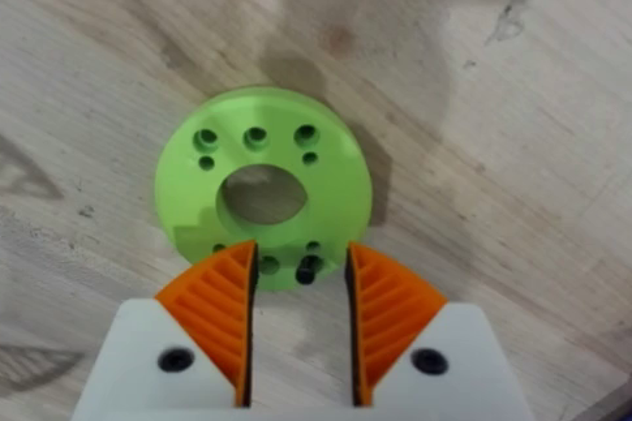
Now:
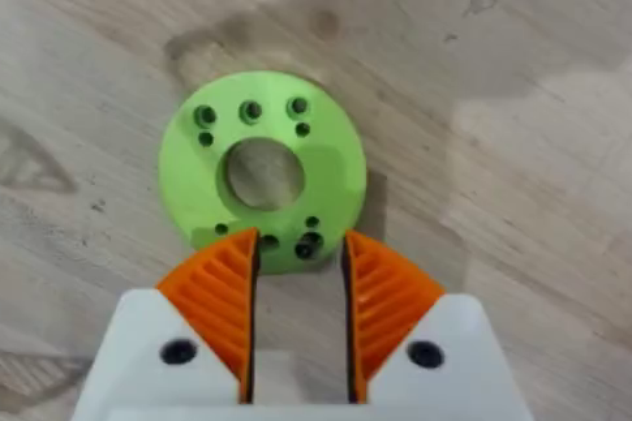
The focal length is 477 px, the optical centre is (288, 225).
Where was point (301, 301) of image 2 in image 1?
[294, 307]
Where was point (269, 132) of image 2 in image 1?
[274, 159]
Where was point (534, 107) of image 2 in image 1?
[544, 138]
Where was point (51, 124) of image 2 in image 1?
[31, 128]
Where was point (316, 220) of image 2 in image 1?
[317, 244]
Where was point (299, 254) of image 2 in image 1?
[299, 280]
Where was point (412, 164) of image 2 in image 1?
[415, 187]
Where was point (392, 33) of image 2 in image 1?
[410, 54]
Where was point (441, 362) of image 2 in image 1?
on the gripper
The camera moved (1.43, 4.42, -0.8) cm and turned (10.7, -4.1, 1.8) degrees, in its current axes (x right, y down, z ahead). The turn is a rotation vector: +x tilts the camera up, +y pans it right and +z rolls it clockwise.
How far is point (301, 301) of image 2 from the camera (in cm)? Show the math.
In image 1: (294, 307)
Lens distortion: small
Corrected for the turn = (294, 307) rotated by (-10.7, 4.1, -1.8) degrees = (334, 403)
Disparity in y = 403 - 301 = 102 px
Pixels from centre = 403 - 225 = 178 px
Depth = (focal length * move down - pixels from centre * move ahead) / disparity = (477 * 4.42 - 178 * (-0.8)) / 102 = (2108.34 - (-142.4)) / 102 = 2250.74 / 102 = 22.1 cm
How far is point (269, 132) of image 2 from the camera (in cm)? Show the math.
In image 1: (274, 159)
Lens distortion: small
Corrected for the turn = (274, 159) rotated by (-10.7, 4.1, -1.8) degrees = (308, 248)
Disparity in y = 248 - 132 = 116 px
Pixels from centre = 248 - 225 = 23 px
Depth = (focal length * move down - pixels from centre * move ahead) / disparity = (477 * 4.42 - 23 * (-0.8)) / 116 = (2108.34 - (-18.4)) / 116 = 2126.74 / 116 = 18.3 cm
